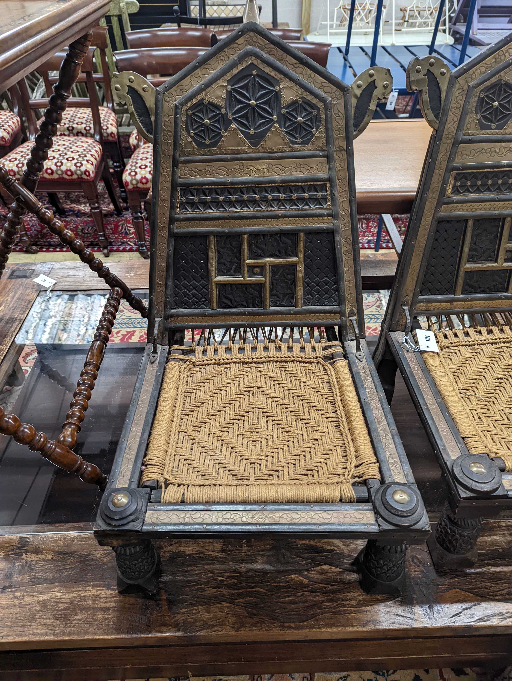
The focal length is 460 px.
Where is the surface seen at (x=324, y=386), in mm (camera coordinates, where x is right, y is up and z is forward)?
(201, -134, 1356)

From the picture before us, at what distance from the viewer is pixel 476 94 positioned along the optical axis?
1240mm

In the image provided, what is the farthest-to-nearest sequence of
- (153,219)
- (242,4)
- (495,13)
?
(242,4) > (495,13) > (153,219)

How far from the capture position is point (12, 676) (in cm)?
128

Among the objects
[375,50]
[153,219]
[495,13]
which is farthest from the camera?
[495,13]

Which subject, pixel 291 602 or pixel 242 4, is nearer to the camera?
pixel 291 602

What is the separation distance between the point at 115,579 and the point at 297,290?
978 mm

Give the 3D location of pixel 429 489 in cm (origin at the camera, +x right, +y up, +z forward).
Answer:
(57, -49, 153)

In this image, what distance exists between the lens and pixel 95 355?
1.58 metres

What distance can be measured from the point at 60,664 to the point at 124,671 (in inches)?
6.9

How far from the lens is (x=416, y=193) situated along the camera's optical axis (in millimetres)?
1487

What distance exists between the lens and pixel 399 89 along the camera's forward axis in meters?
3.05

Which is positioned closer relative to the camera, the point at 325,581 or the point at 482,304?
the point at 325,581

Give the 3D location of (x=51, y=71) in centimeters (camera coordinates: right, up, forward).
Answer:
(-172, 226, 390)

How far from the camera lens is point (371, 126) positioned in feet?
7.33

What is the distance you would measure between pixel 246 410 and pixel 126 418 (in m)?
0.34

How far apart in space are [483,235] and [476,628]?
3.62 ft

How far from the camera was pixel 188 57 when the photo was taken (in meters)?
2.95

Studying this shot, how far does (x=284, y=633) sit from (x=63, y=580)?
60 cm

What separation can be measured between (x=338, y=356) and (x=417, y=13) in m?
4.41

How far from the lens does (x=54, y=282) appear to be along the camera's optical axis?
2.07m

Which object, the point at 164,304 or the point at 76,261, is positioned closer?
the point at 164,304

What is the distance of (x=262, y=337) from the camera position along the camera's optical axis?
6.67 ft
